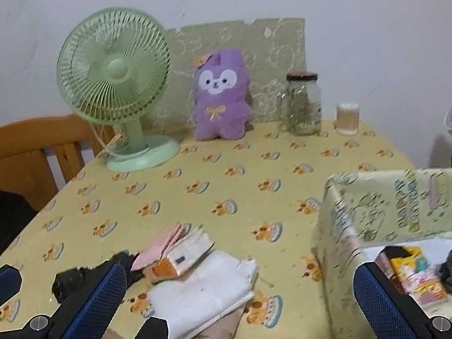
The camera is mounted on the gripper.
Now determine: the small cup or the green desk fan, which is farther from the camera? small cup
check: width of the purple plush < 0.15 meters? Answer yes or no. yes
What's the camera depth reading for the patterned fabric storage box (m)? Number only. 0.242
